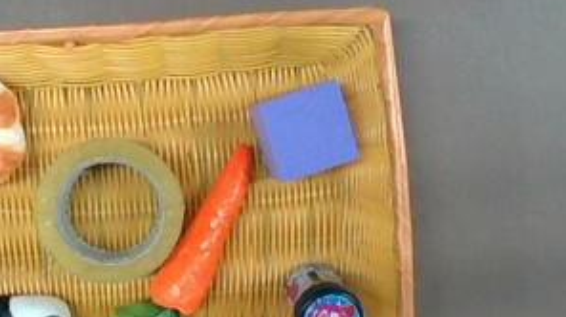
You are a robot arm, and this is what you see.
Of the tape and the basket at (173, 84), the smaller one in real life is the tape.
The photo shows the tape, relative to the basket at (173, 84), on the left.
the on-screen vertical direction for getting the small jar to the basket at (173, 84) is up
